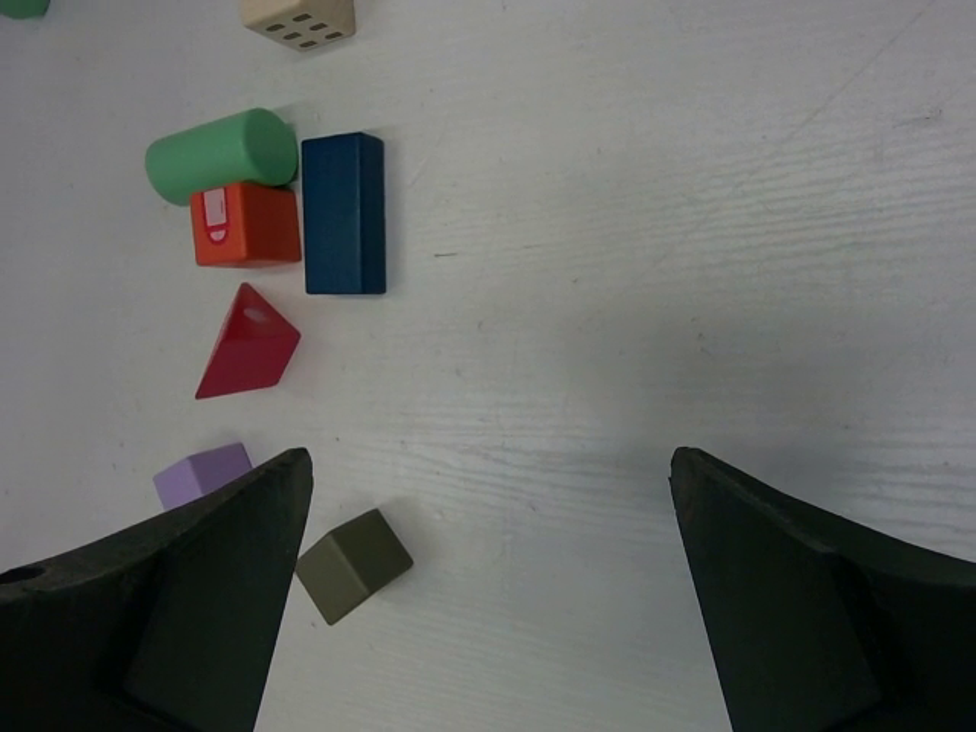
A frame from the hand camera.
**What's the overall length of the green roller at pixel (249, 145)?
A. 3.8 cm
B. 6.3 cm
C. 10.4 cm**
B.

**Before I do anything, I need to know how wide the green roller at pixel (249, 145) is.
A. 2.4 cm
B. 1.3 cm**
A.

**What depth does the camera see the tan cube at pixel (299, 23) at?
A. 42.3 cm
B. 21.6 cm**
B.

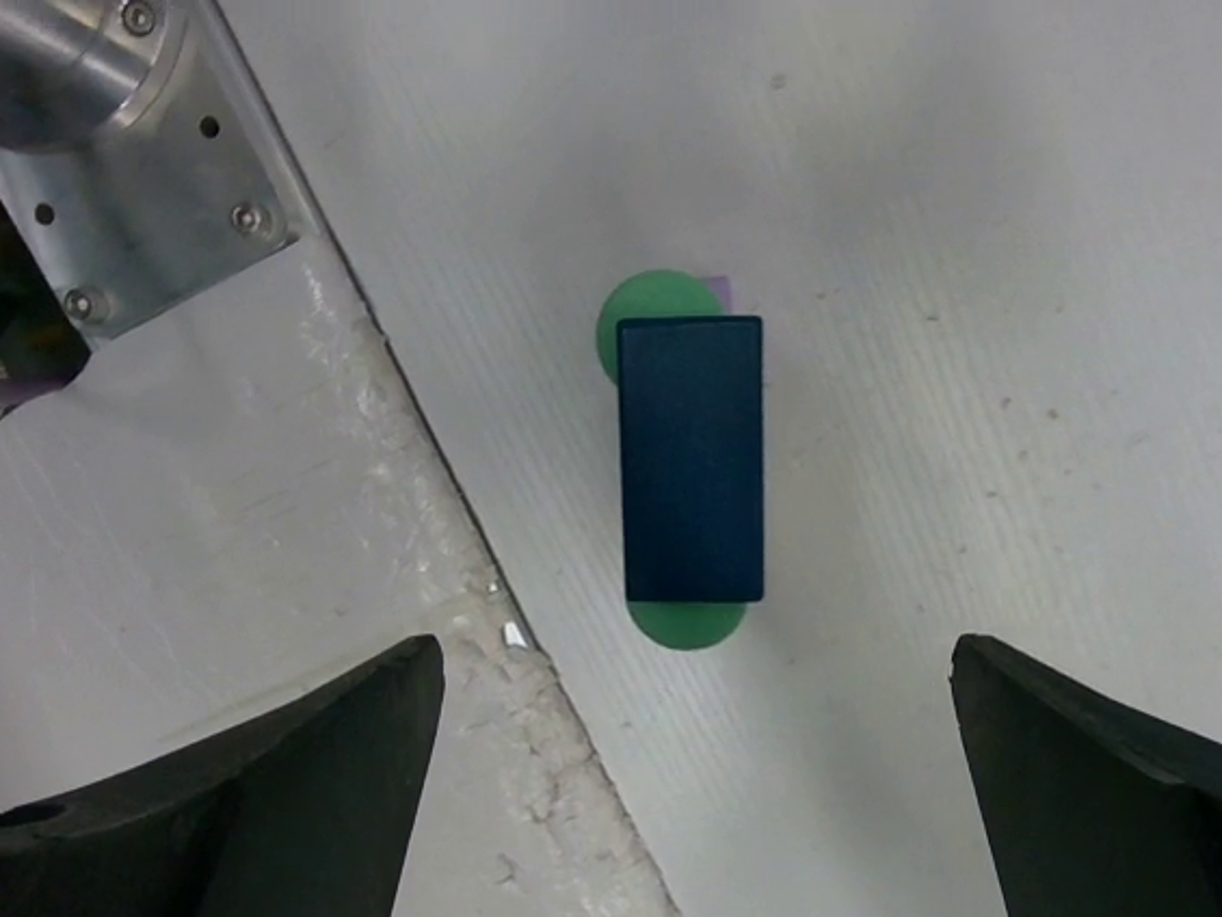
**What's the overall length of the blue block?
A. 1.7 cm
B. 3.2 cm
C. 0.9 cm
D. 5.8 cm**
D.

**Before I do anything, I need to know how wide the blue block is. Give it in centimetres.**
2.9 cm.

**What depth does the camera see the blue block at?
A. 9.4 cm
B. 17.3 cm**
B.

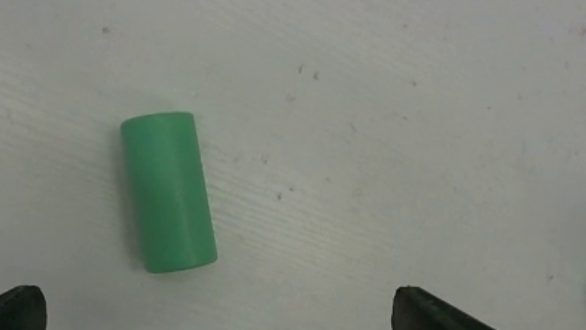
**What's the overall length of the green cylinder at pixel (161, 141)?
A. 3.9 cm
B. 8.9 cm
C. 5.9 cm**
C.

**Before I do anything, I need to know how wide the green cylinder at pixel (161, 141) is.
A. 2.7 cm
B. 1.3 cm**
A.

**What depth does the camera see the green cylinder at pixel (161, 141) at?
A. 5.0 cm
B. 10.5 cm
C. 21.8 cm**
C.

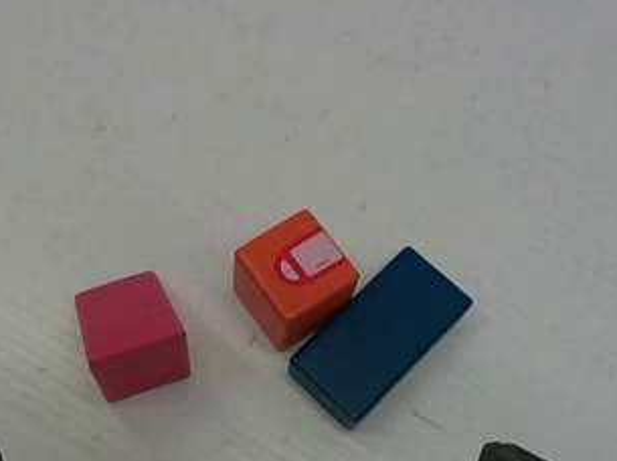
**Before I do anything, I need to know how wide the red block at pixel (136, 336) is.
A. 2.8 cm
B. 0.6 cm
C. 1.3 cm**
A.

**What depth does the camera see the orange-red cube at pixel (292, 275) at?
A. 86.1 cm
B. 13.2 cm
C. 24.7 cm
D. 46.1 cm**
C.

